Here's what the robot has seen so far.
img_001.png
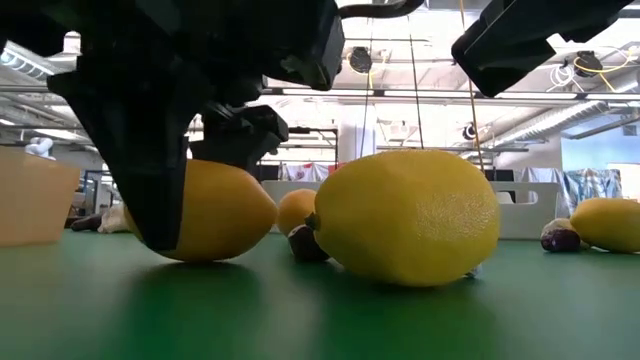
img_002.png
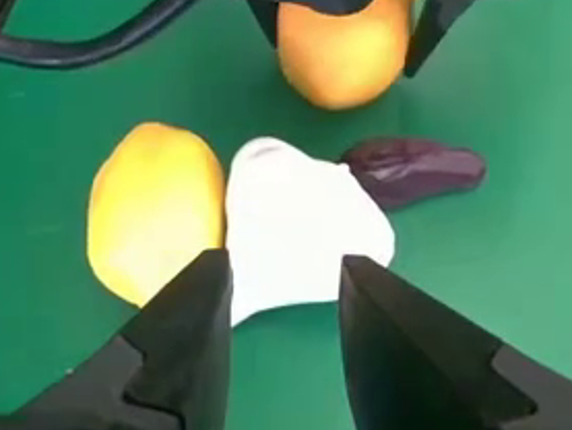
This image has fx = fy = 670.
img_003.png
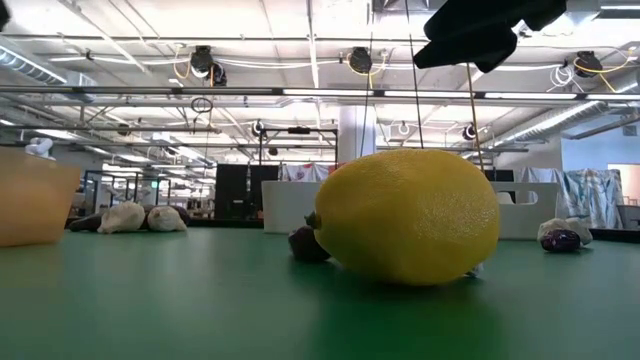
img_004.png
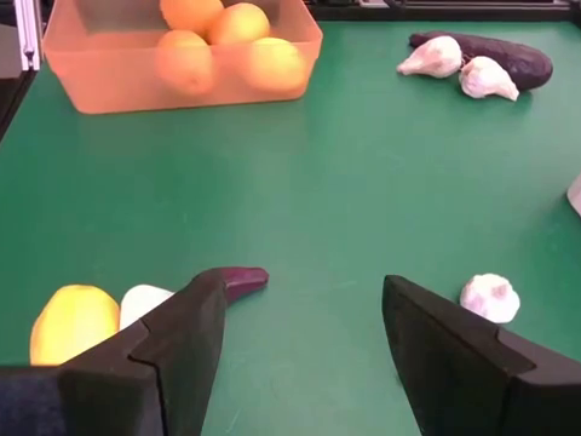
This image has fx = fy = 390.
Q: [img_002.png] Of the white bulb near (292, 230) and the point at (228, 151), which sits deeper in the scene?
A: point at (228, 151)
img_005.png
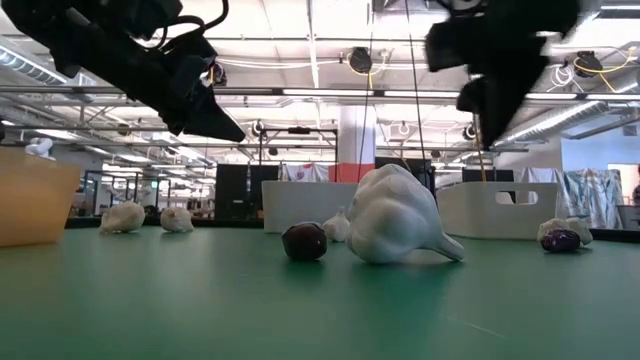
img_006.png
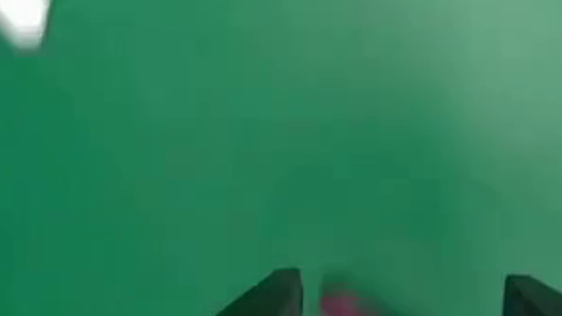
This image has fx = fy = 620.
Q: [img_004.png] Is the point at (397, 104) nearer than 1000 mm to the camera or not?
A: Yes.
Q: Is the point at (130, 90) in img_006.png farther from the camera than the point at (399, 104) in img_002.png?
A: No.
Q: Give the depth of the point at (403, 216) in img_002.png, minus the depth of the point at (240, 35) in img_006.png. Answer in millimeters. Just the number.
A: 48
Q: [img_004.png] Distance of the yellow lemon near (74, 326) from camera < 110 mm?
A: No.
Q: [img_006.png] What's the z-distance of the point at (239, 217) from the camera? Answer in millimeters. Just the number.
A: 217
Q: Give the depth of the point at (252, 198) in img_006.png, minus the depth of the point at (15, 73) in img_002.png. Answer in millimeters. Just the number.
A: -88
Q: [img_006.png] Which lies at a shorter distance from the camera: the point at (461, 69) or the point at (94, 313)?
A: point at (461, 69)
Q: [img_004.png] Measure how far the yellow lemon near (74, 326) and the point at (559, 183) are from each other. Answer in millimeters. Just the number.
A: 411
